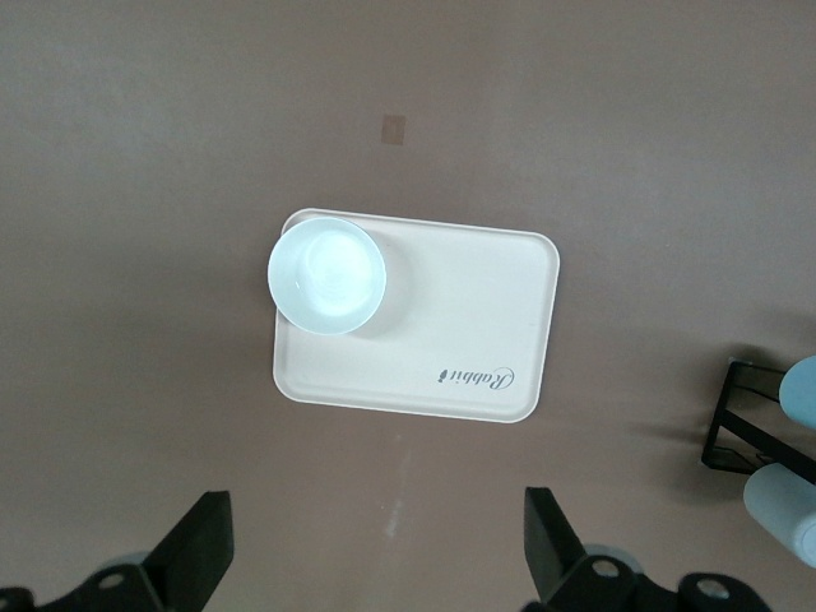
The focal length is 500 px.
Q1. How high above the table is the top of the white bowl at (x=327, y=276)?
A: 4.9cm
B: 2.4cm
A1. A

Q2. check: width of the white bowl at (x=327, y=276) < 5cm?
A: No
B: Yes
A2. A

